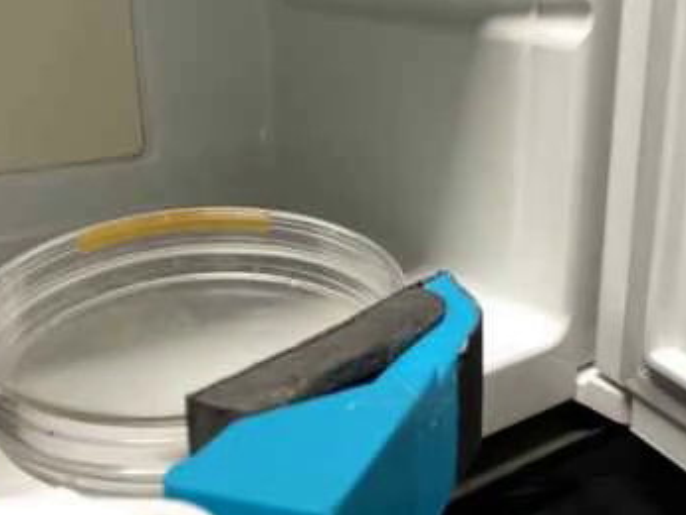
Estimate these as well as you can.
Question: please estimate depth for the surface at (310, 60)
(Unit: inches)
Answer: 21.7 inches

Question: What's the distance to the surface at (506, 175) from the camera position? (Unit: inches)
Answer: 16.4 inches

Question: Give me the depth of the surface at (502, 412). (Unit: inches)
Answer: 15.6 inches

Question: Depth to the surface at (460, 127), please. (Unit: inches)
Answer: 17.4 inches

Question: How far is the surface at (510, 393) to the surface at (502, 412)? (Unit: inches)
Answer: 0.4 inches

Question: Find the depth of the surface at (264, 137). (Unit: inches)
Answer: 23.5 inches

